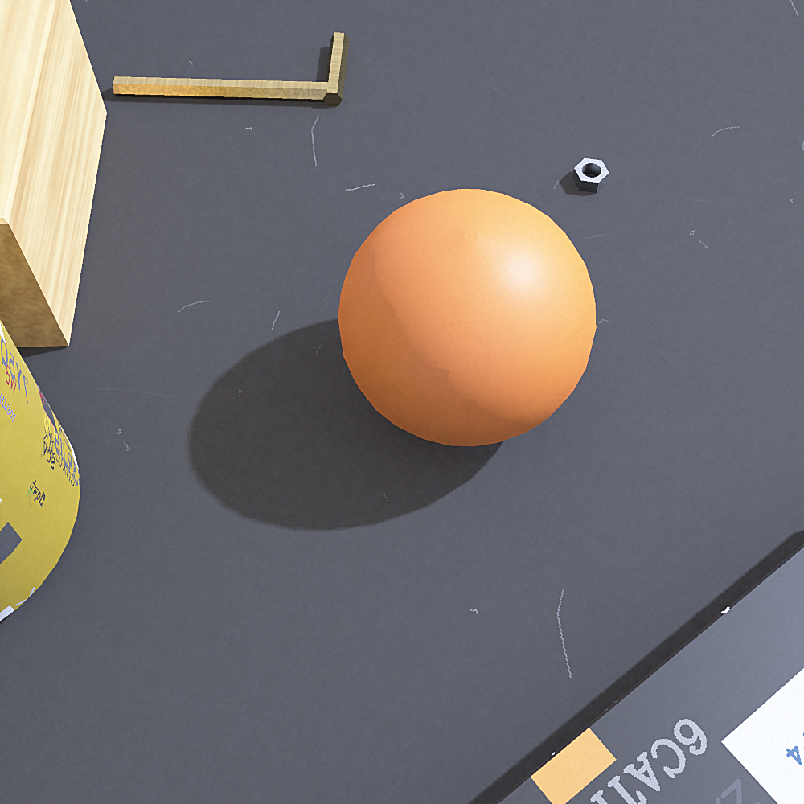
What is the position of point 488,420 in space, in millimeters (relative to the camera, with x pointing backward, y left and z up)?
(-265, -21, -5)

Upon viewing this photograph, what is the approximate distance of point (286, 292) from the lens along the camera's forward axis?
0.333 metres

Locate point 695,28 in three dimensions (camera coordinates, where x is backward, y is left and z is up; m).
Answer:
(-0.390, -0.105, 0.133)

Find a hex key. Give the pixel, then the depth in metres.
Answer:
(247,88), 0.370 metres

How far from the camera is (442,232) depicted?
25.9cm

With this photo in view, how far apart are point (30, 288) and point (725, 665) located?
20.3 centimetres

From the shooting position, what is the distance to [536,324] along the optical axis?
25.6cm

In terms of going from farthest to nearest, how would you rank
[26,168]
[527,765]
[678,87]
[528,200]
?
[678,87] → [528,200] → [26,168] → [527,765]

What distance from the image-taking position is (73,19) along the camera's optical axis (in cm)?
33.6

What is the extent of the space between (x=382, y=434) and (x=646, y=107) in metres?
0.154

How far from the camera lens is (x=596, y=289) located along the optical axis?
33.1 cm

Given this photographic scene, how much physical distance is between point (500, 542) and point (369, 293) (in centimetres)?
7.6

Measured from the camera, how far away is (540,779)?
0.764ft

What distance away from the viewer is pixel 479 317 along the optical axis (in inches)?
9.93

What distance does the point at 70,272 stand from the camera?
326mm

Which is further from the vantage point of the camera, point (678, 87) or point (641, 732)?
point (678, 87)

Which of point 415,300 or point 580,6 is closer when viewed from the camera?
point 415,300

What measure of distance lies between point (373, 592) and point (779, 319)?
0.147m
